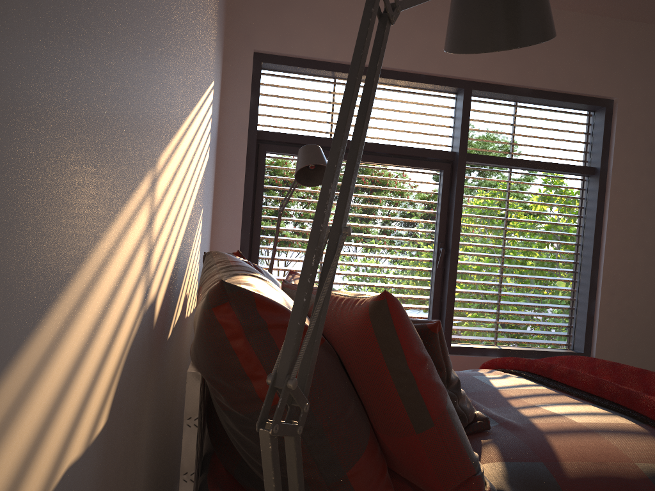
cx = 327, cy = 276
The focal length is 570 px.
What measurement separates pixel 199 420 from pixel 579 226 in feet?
12.5

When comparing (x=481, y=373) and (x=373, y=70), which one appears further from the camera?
(x=481, y=373)

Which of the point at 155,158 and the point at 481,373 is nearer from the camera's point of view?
the point at 155,158

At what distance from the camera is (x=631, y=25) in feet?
13.5

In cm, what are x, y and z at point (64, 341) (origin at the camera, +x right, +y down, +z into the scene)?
(-26, 6, 57)

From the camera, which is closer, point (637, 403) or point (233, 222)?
point (637, 403)

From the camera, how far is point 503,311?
423cm

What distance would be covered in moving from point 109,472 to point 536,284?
3922 mm

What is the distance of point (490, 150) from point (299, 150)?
6.08 feet

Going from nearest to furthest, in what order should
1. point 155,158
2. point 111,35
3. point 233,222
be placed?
point 111,35
point 155,158
point 233,222

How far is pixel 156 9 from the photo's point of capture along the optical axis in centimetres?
97

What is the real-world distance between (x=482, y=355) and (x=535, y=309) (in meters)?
0.58

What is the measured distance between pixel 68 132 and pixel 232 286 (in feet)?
1.78

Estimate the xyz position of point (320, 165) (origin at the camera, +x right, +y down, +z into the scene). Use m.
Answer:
(-0.04, -0.59, 2.99)

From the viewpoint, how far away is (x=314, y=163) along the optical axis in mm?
2809

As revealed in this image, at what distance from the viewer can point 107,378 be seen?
78 cm

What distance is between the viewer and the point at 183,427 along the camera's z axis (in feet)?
3.94

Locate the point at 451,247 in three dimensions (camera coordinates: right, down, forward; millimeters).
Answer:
(877, -205, 4013)

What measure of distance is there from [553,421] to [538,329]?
8.42 ft

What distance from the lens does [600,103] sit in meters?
4.15

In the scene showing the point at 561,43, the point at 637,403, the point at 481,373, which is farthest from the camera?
the point at 561,43

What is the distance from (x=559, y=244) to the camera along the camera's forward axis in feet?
14.0

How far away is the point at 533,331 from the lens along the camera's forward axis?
4.28 meters
